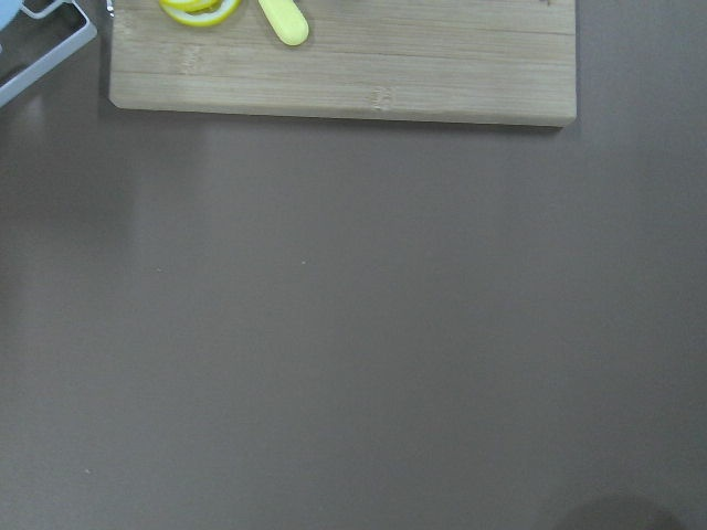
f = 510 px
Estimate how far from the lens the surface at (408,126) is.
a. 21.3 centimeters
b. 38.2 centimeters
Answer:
b.
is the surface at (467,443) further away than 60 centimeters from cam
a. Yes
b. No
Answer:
b.
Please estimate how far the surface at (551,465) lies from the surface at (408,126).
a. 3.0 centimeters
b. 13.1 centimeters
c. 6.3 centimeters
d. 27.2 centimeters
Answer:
d.
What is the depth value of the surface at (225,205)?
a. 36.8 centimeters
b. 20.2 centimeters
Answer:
a.
